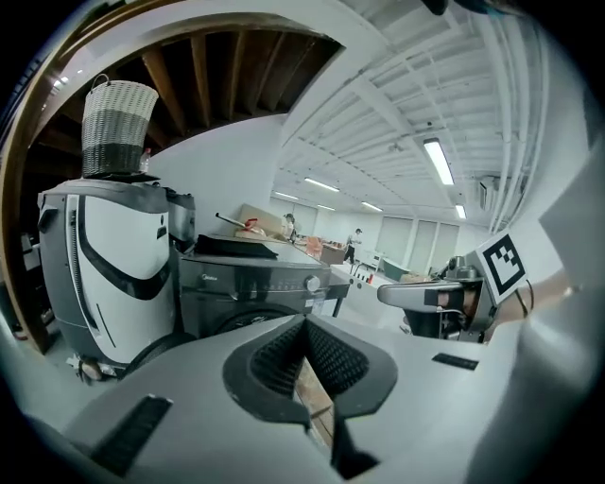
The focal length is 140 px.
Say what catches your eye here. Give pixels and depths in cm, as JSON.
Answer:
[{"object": "machine", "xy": [248, 284], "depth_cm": 47.0}]

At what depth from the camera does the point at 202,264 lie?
1.306ft

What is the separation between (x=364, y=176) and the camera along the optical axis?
3242mm

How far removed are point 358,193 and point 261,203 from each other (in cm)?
387.0

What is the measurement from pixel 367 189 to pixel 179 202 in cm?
454.8

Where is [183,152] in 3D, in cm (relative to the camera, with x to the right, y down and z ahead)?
(-133.5, -103.7, 118.0)

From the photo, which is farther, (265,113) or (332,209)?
(332,209)

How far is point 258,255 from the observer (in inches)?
22.88

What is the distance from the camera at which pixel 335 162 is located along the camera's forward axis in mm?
2924

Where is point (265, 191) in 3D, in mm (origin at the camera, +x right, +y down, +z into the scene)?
(-495, -712, 1840)

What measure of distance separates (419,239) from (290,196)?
551.2 centimetres

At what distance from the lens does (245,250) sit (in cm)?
58.2

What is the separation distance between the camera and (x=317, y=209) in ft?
19.84

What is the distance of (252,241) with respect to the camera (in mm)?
855

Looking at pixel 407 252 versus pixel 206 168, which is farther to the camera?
pixel 407 252

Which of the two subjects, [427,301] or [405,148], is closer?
[427,301]

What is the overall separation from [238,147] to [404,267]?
6.44 m

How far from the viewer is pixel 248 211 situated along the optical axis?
1.69 m
